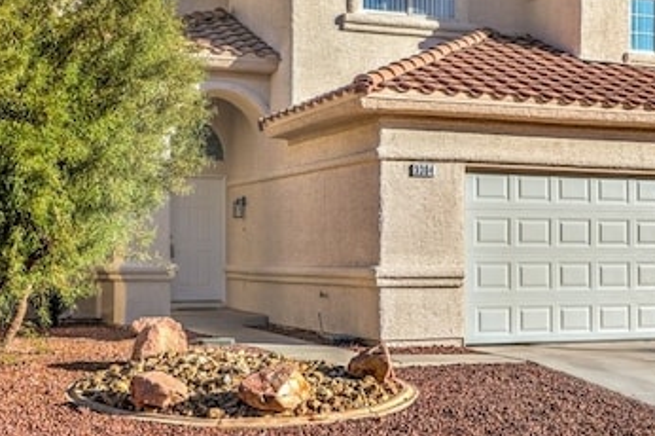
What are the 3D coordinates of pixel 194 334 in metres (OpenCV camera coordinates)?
(-1.77, 1.55, 15.15)

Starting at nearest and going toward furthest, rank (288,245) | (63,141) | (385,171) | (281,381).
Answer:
(281,381) → (63,141) → (385,171) → (288,245)

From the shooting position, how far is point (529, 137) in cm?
1477

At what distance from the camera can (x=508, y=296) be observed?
14.8 meters

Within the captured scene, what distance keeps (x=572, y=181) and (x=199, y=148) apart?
4.94m

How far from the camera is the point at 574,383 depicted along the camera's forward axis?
11471 mm

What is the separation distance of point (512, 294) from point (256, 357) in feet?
15.2

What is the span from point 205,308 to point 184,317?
1.78 meters

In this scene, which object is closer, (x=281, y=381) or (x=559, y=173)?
(x=281, y=381)

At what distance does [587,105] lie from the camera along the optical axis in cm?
1482

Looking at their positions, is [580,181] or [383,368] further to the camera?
[580,181]

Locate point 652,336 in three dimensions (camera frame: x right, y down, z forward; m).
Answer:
(4.43, 1.62, 15.46)

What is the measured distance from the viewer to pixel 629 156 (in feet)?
50.1

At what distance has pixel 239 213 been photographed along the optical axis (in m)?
19.5

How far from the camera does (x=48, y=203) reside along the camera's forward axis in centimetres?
1090

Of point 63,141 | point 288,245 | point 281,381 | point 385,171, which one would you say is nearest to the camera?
point 281,381

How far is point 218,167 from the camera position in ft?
66.2

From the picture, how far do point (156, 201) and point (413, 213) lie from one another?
10.6ft

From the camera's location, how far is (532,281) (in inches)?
587

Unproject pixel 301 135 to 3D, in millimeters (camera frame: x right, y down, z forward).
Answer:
(-370, -1195, 16576)

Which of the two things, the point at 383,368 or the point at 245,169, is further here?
the point at 245,169

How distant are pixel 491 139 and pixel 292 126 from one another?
3075 millimetres

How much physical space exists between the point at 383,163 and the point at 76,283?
406 cm
